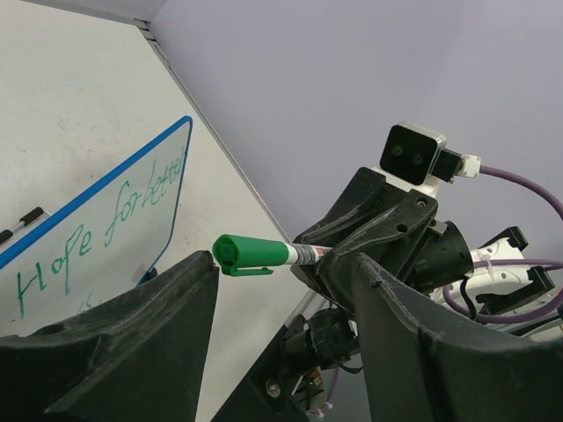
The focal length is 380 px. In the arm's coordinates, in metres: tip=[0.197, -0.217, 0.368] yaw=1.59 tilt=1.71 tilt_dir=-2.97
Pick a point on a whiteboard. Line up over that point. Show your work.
Whiteboard: pixel (83, 258)
Going straight down, the gripper lands at: (276, 262)
Gap right in the picture ≈ -0.027 m
Gap up in the picture ≈ 0.109 m
Picture right, in the arm's axes = (cos(yaw), sin(yaw)) = (cos(1.59), sin(1.59)) = (-0.019, 1.000)
Picture up, in the arm's axes = (-sin(yaw), cos(yaw)) = (-1.000, -0.019)
Move = gap right × picture right + gap up × picture up = -0.027 × (-0.019, 1.000) + 0.109 × (-1.000, -0.019) = (-0.108, -0.029) m
New position = tip + move = (0.197, -0.217) + (-0.108, -0.029) = (0.089, -0.246) m
Length of the move = √((-0.108)² + (-0.029)²) = 0.112 m
Lined up already (within 0.02 m)? 0.112 ≥ 0.02, so no
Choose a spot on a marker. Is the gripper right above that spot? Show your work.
Marker: pixel (243, 254)
Going straight down, the gripper lands at: (276, 262)
Gap right in the picture ≈ -0.017 m
Gap up in the picture ≈ -0.010 m, after correcting for the viewing angle (in raw pixels, the point is above the landing spot)
Picture right, in the arm's axes = (cos(yaw), sin(yaw)) = (cos(1.59), sin(1.59)) = (-0.019, 1.000)
Picture up, in the arm's axes = (-sin(yaw), cos(yaw)) = (-1.000, -0.019)
Move = gap right × picture right + gap up × picture up = -0.017 × (-0.019, 1.000) + (-0.010) × (-1.000, -0.019) = (0.010, -0.017) m
New position = tip + move = (0.197, -0.217) + (0.010, -0.017) = (0.207, -0.234) m
Length of the move = √(0.010² + (-0.017)²) = 0.01972 m
Lined up (within 0.02 m)? 0.01972 < 0.02, so yes
